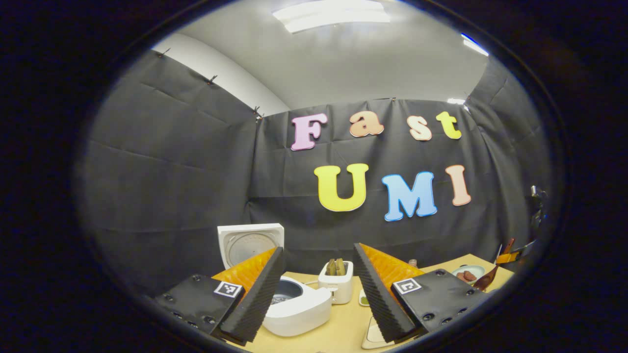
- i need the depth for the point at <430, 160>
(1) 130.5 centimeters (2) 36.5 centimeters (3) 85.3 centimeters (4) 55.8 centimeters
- 3
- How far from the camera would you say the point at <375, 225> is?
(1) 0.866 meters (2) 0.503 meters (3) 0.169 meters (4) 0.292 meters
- 1
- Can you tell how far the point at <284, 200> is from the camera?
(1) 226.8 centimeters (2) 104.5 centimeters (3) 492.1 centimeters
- 2
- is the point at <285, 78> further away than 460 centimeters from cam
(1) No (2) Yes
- 1
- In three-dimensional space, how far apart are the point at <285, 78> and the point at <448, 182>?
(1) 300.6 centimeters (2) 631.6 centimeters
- 1
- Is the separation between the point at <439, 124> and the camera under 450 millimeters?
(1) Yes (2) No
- 2
